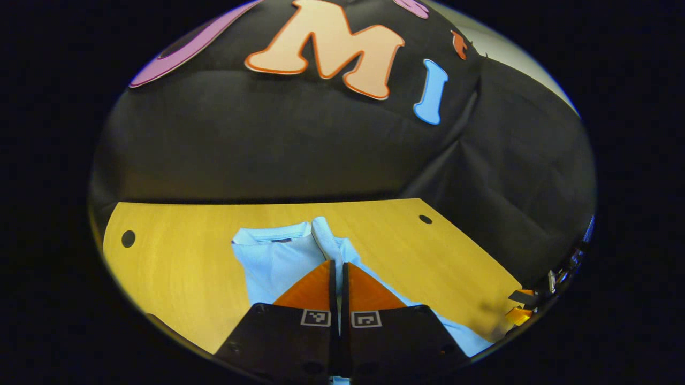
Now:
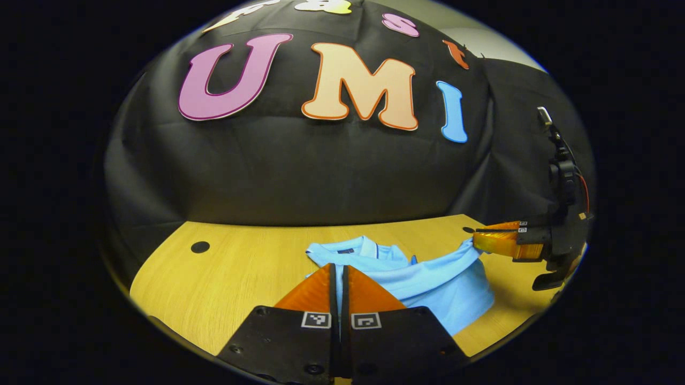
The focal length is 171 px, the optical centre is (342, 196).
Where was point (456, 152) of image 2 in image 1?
[424, 132]
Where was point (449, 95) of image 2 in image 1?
[433, 74]
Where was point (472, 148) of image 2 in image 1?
[441, 132]
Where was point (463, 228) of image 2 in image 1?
[420, 216]
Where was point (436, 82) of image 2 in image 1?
[424, 60]
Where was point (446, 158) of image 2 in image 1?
[411, 136]
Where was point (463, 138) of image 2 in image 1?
[435, 120]
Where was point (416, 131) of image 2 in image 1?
[384, 102]
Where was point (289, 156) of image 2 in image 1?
[220, 117]
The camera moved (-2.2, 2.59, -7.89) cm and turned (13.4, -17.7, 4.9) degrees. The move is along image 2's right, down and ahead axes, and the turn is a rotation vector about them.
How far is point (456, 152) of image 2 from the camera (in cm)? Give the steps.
In image 1: (424, 132)
Lens distortion: too large to triangulate
Depth by eye ≈ 49.7 cm
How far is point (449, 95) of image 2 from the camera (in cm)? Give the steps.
In image 1: (433, 74)
Lens distortion: too large to triangulate
Depth by eye ≈ 40.5 cm
